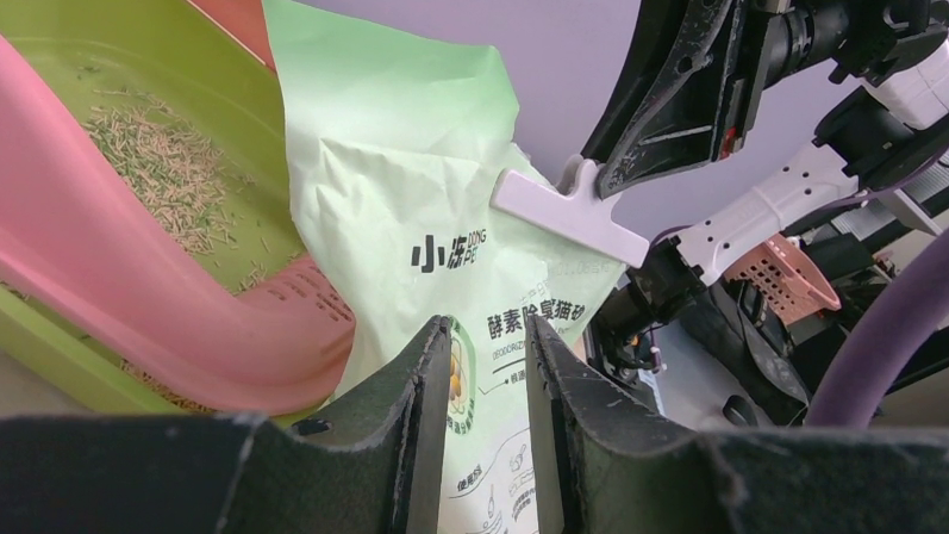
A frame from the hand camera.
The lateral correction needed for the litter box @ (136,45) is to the left.
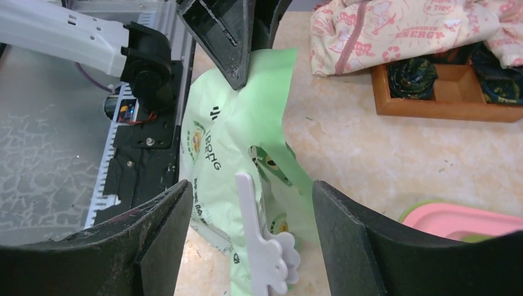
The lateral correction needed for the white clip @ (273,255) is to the right.
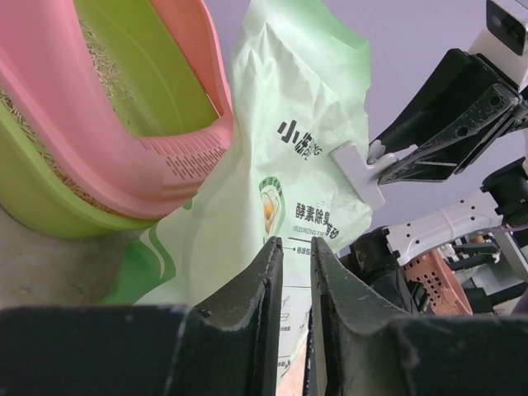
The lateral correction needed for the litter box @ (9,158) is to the left.
